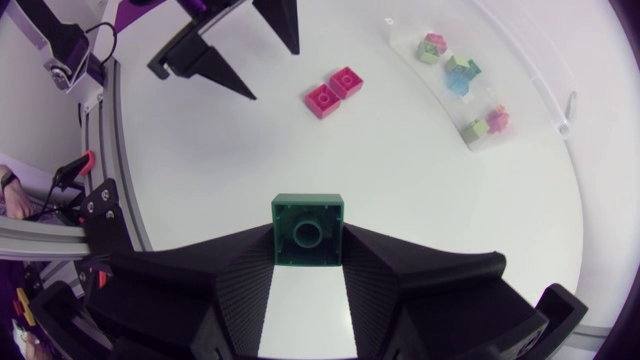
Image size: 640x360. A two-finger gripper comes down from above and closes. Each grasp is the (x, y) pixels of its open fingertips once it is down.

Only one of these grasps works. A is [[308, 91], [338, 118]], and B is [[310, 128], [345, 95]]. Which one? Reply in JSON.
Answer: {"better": "A", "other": "blocked"}

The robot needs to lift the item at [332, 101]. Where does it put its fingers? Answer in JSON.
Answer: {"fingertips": [[297, 92], [348, 119]]}

